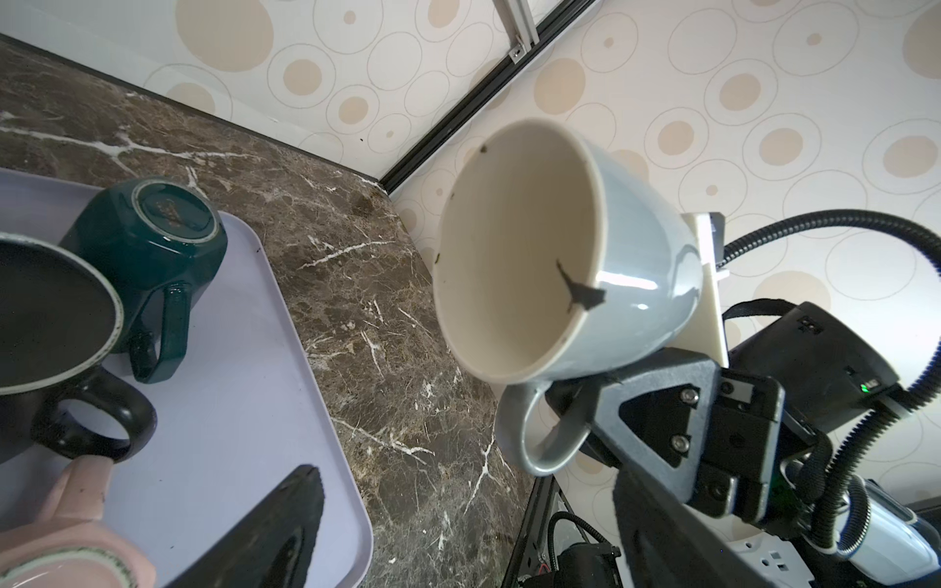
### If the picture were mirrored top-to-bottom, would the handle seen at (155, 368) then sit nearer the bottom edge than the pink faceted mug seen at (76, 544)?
Yes.

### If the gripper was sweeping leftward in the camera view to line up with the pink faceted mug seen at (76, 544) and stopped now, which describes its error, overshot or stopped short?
Stopped short.

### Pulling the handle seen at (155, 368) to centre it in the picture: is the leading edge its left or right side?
Right.

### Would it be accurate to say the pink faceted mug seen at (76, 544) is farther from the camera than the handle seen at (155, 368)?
No.

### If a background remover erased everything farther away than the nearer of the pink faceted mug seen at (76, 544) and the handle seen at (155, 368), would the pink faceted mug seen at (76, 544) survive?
Yes.

